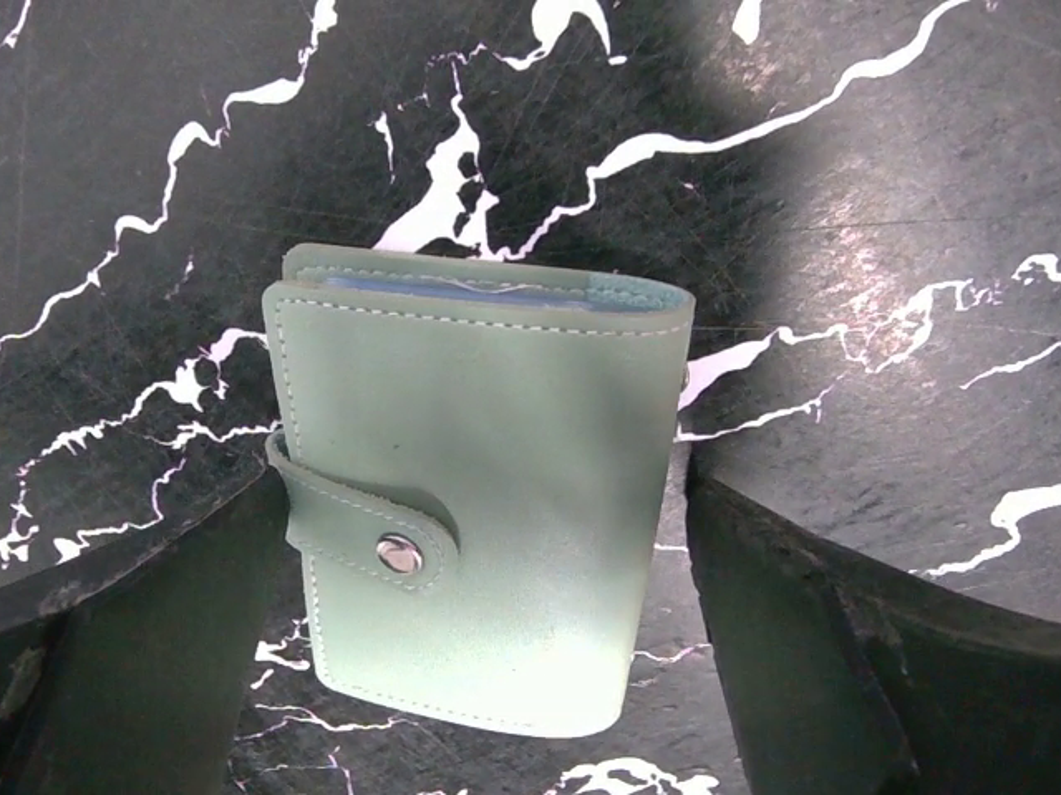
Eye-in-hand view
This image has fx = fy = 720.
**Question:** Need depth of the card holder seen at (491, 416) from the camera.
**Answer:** approximately 4.8 inches

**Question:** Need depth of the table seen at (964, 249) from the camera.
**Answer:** approximately 4.7 inches

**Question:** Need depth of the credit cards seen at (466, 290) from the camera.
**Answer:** approximately 4.8 inches

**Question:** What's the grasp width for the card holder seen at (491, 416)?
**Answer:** approximately 2.8 inches

